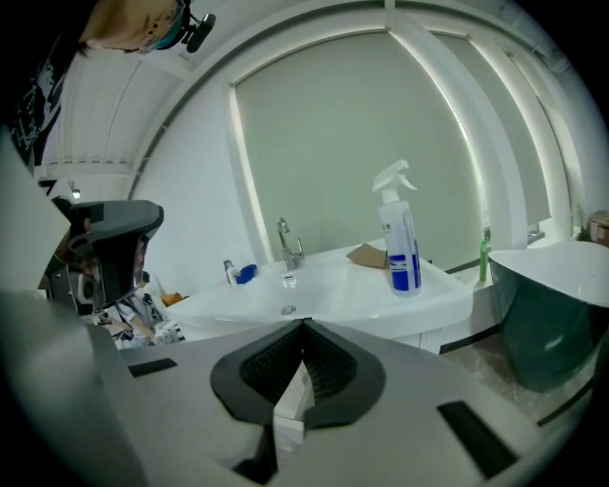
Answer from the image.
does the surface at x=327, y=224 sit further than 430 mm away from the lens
Yes
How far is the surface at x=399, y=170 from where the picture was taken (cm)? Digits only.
20.2
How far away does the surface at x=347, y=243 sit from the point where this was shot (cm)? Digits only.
87.0
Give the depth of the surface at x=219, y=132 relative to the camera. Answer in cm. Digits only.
80.9
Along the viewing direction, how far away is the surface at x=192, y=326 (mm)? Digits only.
401
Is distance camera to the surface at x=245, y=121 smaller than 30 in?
No
